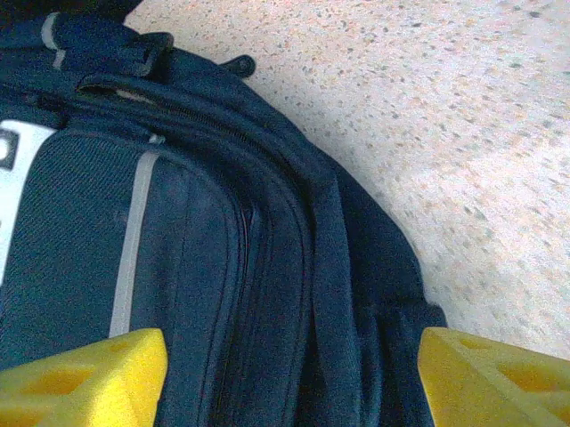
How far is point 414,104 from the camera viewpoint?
0.664 feet

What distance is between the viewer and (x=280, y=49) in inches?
9.59

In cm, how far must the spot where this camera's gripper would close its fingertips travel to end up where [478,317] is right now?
13.6

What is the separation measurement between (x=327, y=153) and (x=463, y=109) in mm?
81

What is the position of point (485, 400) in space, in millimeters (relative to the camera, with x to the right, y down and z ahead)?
(37, 34, 63)

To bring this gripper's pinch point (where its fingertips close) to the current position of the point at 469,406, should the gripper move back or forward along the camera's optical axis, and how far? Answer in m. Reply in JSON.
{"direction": "back", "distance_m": 0.024}

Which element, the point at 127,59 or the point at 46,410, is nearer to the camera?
the point at 46,410

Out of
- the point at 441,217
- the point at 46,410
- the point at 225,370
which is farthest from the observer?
the point at 441,217

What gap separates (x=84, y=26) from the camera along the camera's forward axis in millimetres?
238

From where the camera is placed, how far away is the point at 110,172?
0.611ft

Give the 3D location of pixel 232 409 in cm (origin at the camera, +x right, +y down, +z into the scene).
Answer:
(-2.5, 8.9, 16.0)

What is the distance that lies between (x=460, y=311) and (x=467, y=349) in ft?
0.41

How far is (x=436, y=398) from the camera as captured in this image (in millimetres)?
83

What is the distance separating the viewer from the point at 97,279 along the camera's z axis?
187mm

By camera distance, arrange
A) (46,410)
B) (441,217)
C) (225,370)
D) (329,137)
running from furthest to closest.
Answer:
1. (329,137)
2. (441,217)
3. (225,370)
4. (46,410)

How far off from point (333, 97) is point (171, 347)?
0.570ft

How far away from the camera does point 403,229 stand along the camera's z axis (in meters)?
0.20

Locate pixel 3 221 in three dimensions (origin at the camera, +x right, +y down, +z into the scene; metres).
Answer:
(-0.185, 0.003, 0.226)

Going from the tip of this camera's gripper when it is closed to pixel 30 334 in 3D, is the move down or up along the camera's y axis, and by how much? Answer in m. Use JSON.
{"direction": "down", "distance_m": 0.037}

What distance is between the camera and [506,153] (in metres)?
0.18

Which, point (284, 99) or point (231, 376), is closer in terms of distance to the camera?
point (231, 376)

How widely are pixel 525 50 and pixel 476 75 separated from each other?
0.080 feet

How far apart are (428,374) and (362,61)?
0.621 feet

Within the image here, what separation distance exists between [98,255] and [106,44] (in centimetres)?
14.2

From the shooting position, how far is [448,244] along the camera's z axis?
19.1cm

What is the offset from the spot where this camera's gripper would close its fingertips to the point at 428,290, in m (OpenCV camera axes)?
(0.078, 0.006, 0.101)
